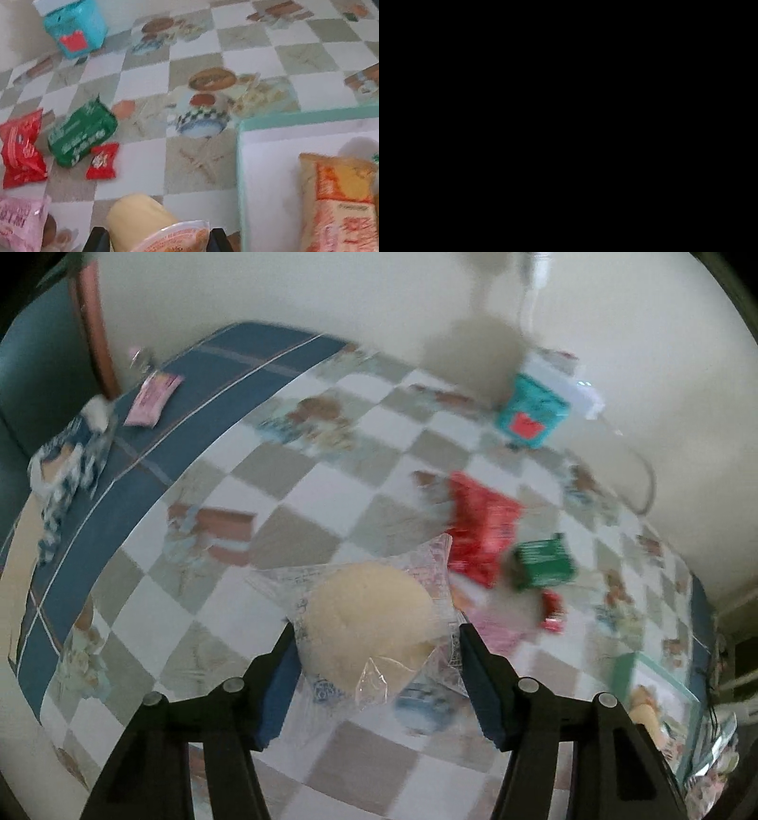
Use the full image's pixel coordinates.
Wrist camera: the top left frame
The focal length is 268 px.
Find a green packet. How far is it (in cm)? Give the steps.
Position in the image: (83, 131)
Edges: (52, 155), (110, 110)
Size in pixels = sqrt((110 - 52)**2 + (155 - 110)**2) = 73 px
Physical size ~ 7.6 cm
Distance from the camera = focal length * physical size / size in pixels = 268 * 7.6 / 73 = 27.9 cm
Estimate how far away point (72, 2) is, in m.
0.338
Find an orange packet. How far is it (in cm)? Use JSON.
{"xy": [342, 226], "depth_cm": 12.8}
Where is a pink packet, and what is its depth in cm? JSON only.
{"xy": [15, 222], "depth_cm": 21.7}
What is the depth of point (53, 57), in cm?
45.0
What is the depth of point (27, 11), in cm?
40.3
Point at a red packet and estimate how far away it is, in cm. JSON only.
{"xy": [22, 157], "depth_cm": 26.6}
